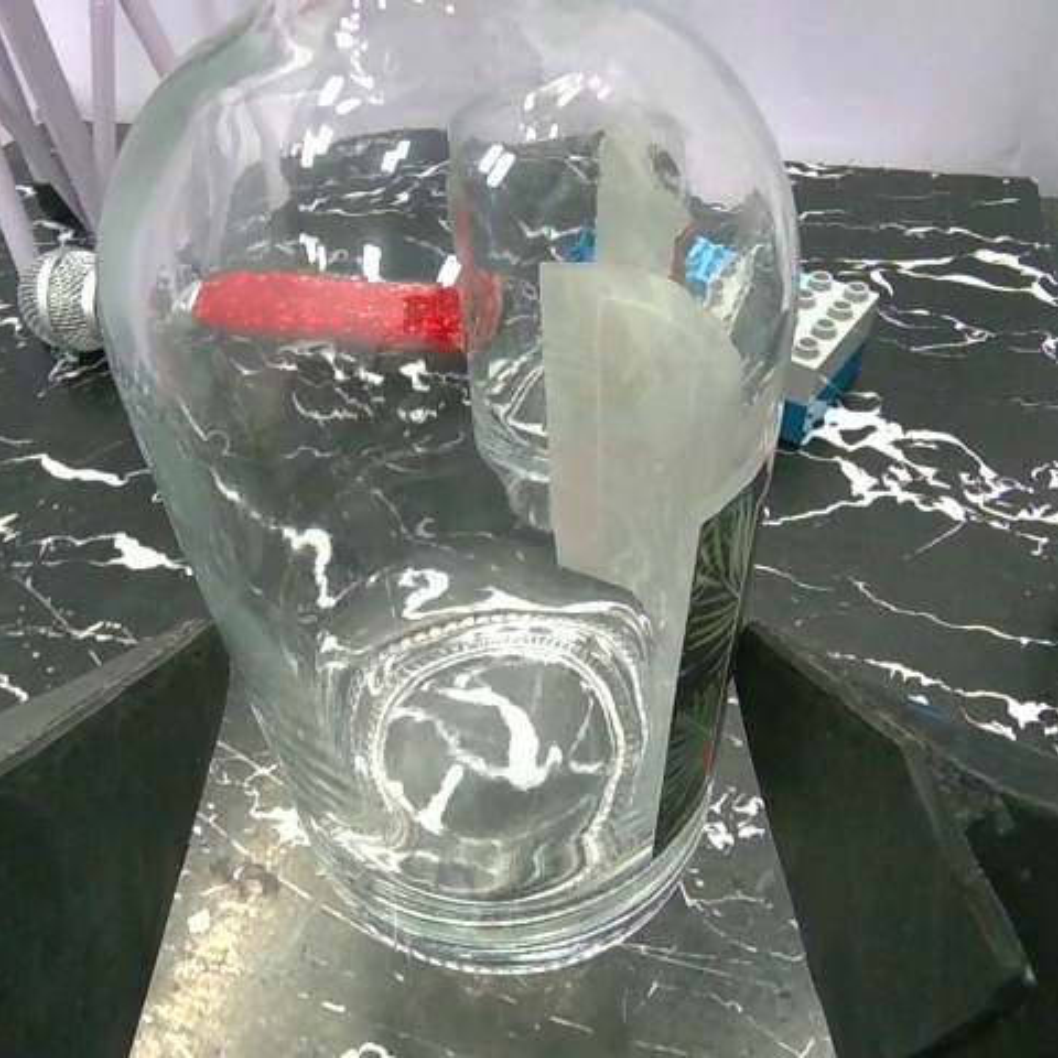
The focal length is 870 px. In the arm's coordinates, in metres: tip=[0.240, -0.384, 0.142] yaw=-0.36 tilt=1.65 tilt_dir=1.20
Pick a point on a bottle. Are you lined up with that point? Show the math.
Bottle: pixel (448, 265)
Where the gripper would land if lowered straight down: (518, 921)
Error right in the picture ≈ 0.003 m
Error up in the picture ≈ -0.019 m, after correcting for the viewing angle (in raw pixels, the point is above the landing spot)
Picture right, in the arm's axes = (cos(yaw), sin(yaw)) = (cos(-0.36), sin(-0.36)) = (0.936, -0.352)
Picture up, in the arm's axes = (-sin(yaw), cos(yaw)) = (0.352, 0.936)
Move = error right * picture right + error up * picture up = 0.003 * (0.936, -0.352) + (-0.019) * (0.352, 0.936) = (-0.004, -0.019) m
Goal = tip + move = (0.240, -0.384) + (-0.004, -0.019) = (0.236, -0.403) m
Distance to move = sqrt((-0.004)^2 + (-0.019)^2) = 0.019 m
Lined up (within 0.02 m)? 0.019 < 0.02, so yes
